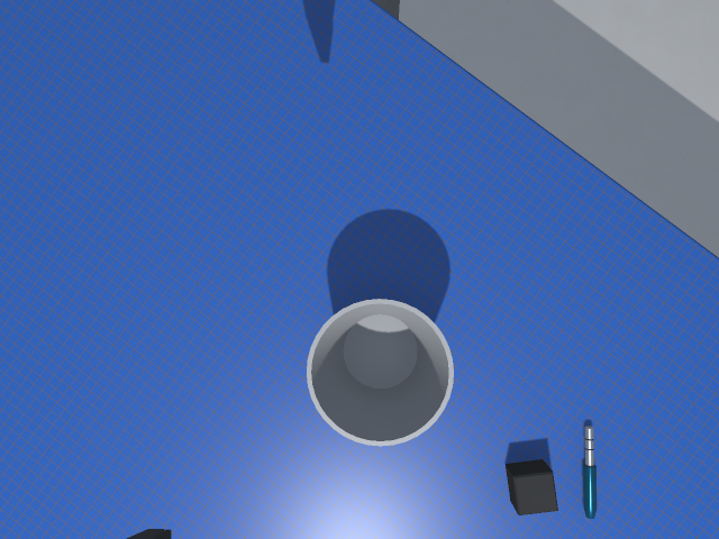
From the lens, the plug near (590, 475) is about 0.43 meters away.
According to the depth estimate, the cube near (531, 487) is 0.41 meters from the camera.
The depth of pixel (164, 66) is 0.46 meters.
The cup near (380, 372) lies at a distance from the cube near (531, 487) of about 0.14 meters.
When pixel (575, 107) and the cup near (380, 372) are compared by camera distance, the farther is pixel (575, 107).
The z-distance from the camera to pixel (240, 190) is 0.45 meters.
